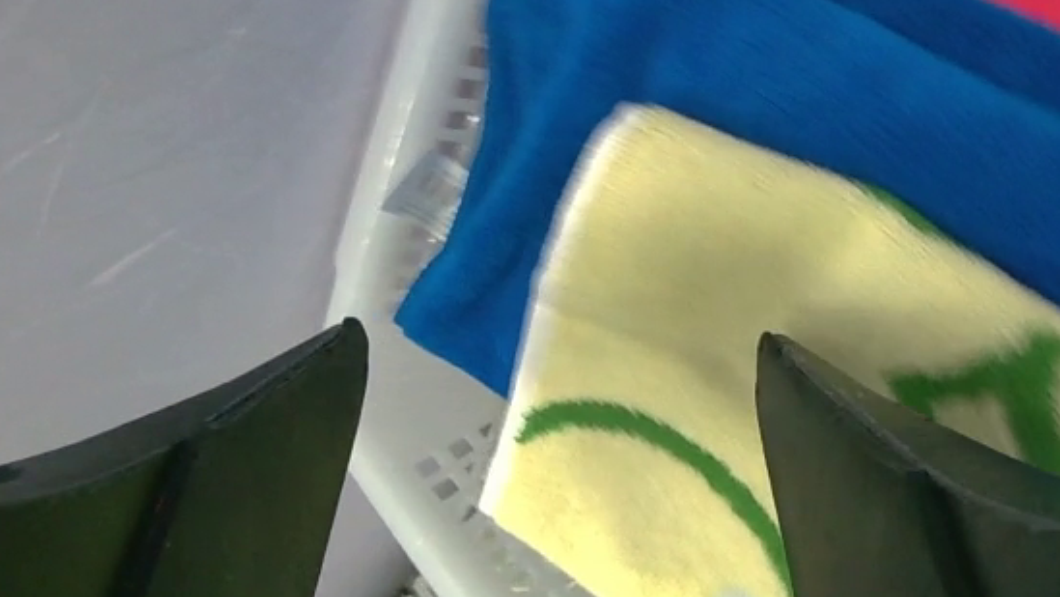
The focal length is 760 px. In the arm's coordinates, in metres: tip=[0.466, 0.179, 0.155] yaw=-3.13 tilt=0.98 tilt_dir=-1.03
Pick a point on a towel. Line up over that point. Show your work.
Towel: pixel (697, 240)
Where the gripper would land: (613, 333)
Gap right in the image ≈ 0.020 m
Gap up in the image ≈ 0.021 m
Image right, in the arm's axes = (cos(yaw), sin(yaw)) = (cos(-3.13), sin(-3.13)) = (-1.000, -0.012)
Image up, in the arm's axes = (-sin(yaw), cos(yaw)) = (0.012, -1.000)
Move = gap right × image right + gap up × image up = 0.020 × (-1.000, -0.012) + 0.021 × (0.012, -1.000) = (-0.020, -0.021) m
Goal = tip + move = (0.466, 0.179) + (-0.020, -0.021) = (0.446, 0.158) m
Length of the move = √((-0.020)² + (-0.021)²) = 0.029 m
Already lined up (within 0.02 m)? 0.029 ≥ 0.02, so no
